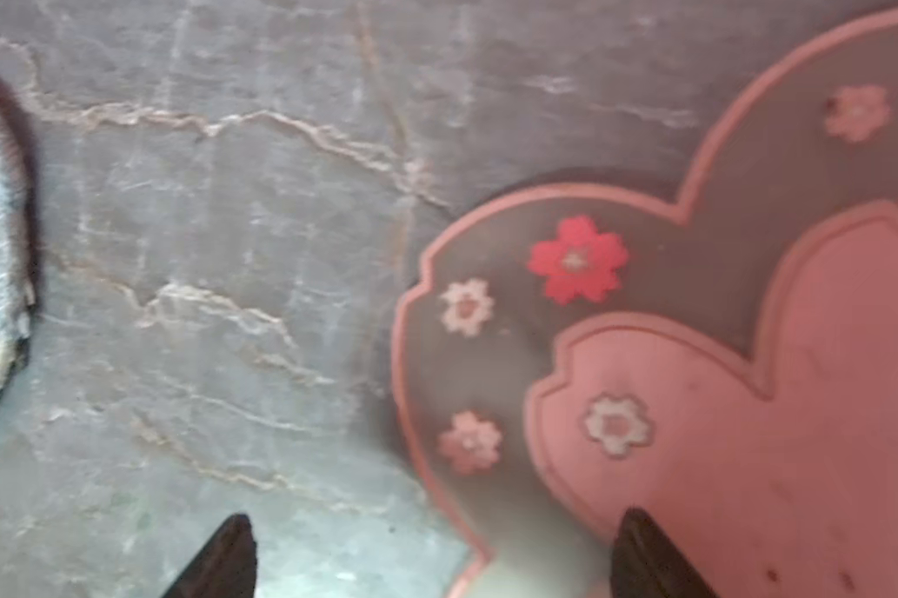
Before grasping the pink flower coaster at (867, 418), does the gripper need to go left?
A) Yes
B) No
B)
